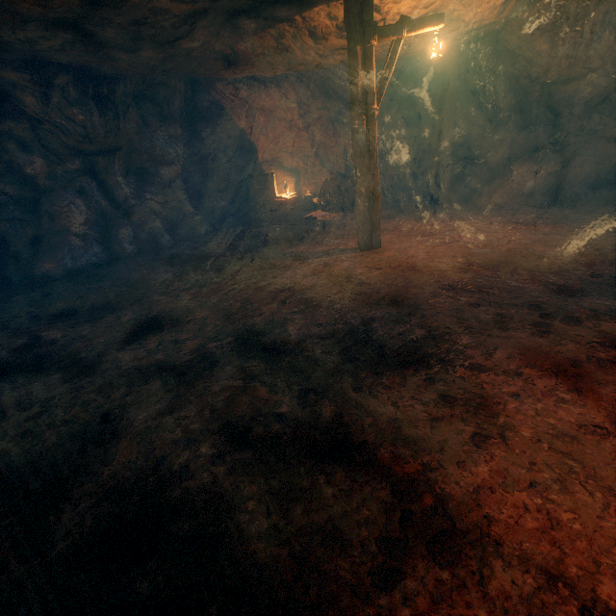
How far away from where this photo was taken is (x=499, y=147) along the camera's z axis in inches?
403

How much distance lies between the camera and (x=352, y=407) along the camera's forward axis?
120 inches

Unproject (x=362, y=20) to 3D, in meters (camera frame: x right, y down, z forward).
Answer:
(1.00, -5.28, 5.66)

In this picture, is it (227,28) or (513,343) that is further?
(227,28)

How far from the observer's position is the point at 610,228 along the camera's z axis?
6.52m

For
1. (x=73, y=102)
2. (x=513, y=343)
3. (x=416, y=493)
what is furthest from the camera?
(x=73, y=102)

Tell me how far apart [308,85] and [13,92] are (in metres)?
9.85

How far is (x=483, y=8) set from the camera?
22.2ft

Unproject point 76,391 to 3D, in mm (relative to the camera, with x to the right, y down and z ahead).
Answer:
(-2905, 1045, 3865)

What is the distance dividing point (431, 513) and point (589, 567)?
0.83 metres

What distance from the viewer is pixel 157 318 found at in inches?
219

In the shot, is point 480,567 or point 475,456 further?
point 475,456

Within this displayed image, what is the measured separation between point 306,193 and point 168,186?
5909 mm

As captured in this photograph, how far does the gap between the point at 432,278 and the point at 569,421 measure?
320cm

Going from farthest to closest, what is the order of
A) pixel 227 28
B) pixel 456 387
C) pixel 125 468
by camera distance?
pixel 227 28 > pixel 456 387 > pixel 125 468

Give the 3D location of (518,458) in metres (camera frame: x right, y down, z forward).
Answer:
(1.58, 1.13, 2.32)

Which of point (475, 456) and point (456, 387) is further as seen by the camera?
point (456, 387)

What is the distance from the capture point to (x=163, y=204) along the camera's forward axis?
38.3 ft

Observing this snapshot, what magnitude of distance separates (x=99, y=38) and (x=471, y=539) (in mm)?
8718

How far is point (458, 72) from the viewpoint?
34.1 ft

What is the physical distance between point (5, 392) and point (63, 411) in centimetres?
120

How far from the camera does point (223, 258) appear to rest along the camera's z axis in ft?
26.1

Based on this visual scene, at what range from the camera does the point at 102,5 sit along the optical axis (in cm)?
450
